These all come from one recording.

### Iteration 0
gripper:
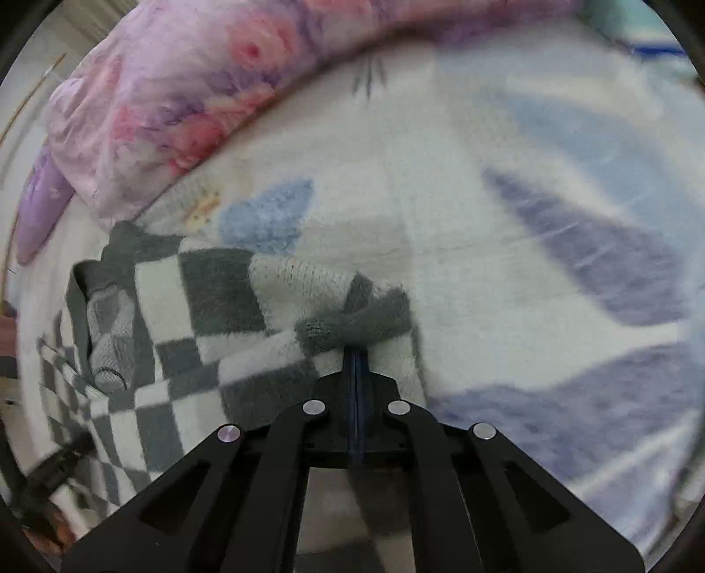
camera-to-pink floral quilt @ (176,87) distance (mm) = 119

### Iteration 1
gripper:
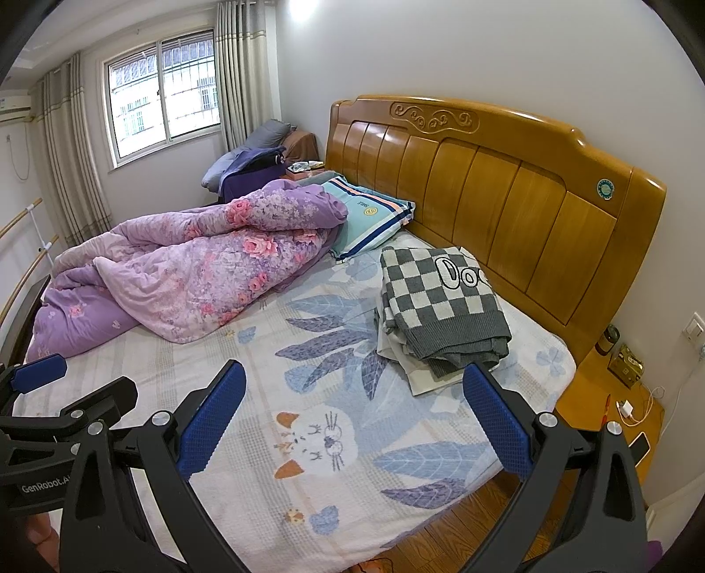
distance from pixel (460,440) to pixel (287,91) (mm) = 3091
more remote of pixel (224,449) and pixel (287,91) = pixel (287,91)
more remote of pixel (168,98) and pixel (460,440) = pixel (168,98)
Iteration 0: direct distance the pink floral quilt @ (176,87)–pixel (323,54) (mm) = 106
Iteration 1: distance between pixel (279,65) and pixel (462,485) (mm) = 3541
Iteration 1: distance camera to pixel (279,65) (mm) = 2184
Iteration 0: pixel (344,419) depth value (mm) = 77
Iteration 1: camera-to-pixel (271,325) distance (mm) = 774
